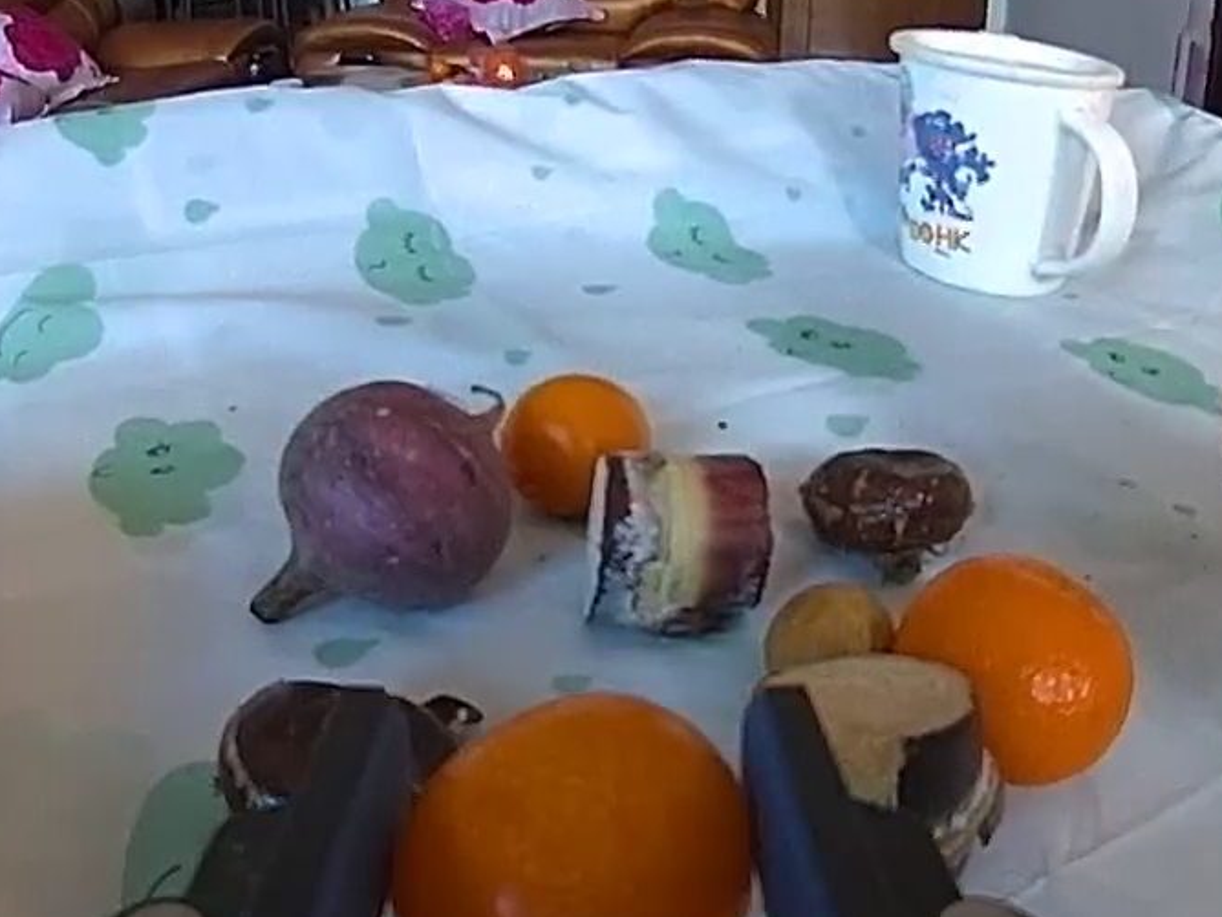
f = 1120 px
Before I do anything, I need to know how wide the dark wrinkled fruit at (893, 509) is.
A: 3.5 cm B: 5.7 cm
A: 3.5 cm

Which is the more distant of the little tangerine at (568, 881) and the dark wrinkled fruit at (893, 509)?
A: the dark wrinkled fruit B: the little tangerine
A: the dark wrinkled fruit

